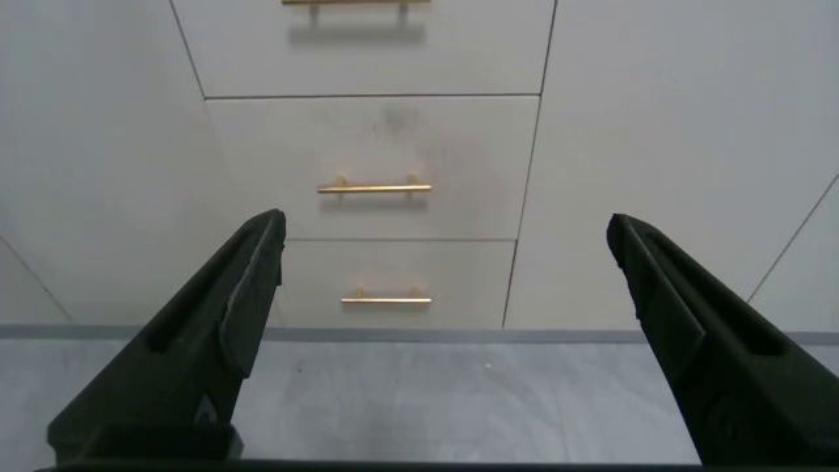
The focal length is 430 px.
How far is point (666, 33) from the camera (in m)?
0.49
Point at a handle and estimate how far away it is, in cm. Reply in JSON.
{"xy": [412, 188], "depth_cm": 60.8}
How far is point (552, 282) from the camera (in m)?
0.77
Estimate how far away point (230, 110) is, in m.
0.55
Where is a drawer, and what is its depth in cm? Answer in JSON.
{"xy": [443, 46], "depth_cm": 49.8}
